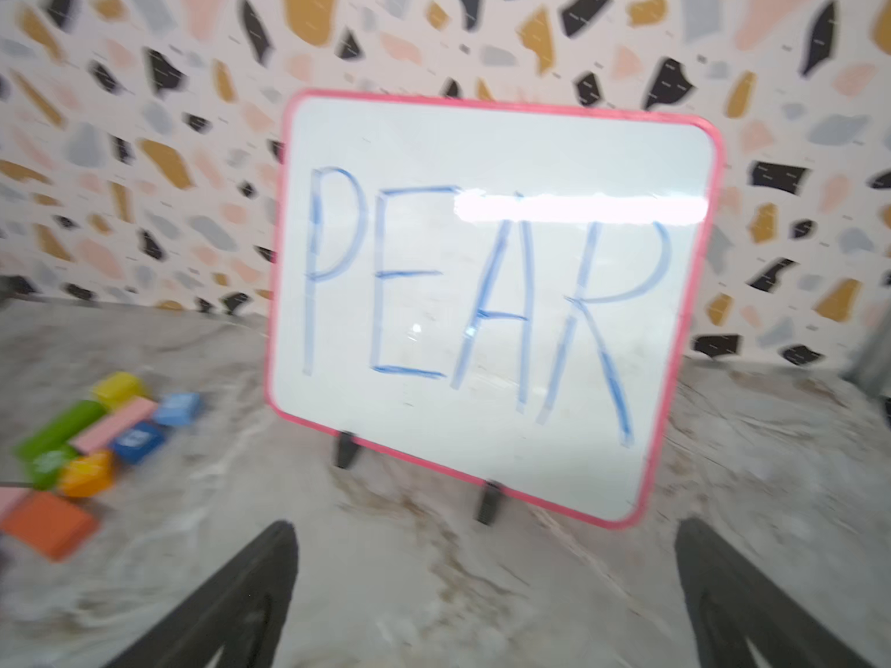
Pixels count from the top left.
Straight-line distance from the fingertips of the gripper to the orange block near column 50, row 524: at most 0.6 m? Write 1 for yes and 0 for no.

1

Would the gripper be moving toward the blue cube near column 143, row 438 if it traveled left? Write 1 for yes and 0 for no.

1

